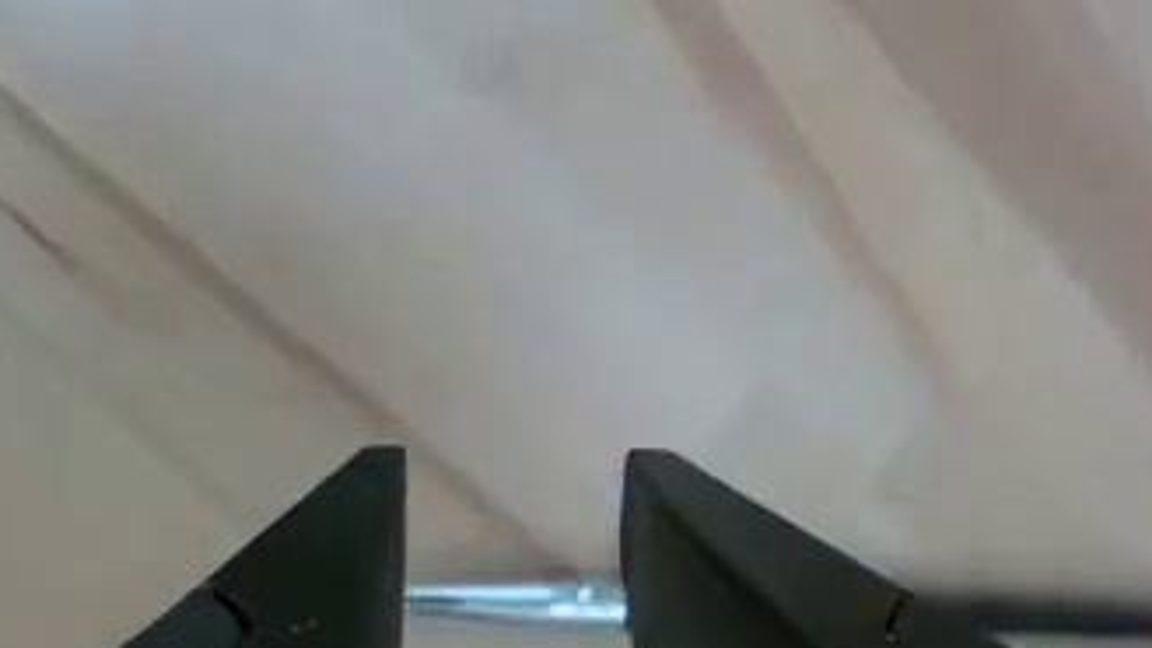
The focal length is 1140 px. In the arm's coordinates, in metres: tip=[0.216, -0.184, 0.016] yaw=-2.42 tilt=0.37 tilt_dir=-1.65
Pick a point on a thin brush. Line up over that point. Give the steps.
Thin brush: pixel (1076, 618)
Going straight down, the gripper lands at: (429, 429)
Gap right in the picture ≈ 0.103 m
Gap up in the picture ≈ -0.036 m
Picture right, in the arm's axes = (cos(yaw), sin(yaw)) = (cos(-2.42), sin(-2.42)) = (-0.751, -0.661)
Picture up, in the arm's axes = (-sin(yaw), cos(yaw)) = (0.661, -0.751)
Move = gap right * picture right + gap up * picture up = 0.103 * (-0.751, -0.661) + (-0.036) * (0.661, -0.751) = (-0.101, -0.041) m
New position = tip + move = (0.216, -0.184) + (-0.101, -0.041) = (0.115, -0.225) m
Distance to move = sqrt((-0.101)^2 + (-0.041)^2) = 0.109 m
Lined up before the move (within 0.02 m)? 0.109 >= 0.02, so no
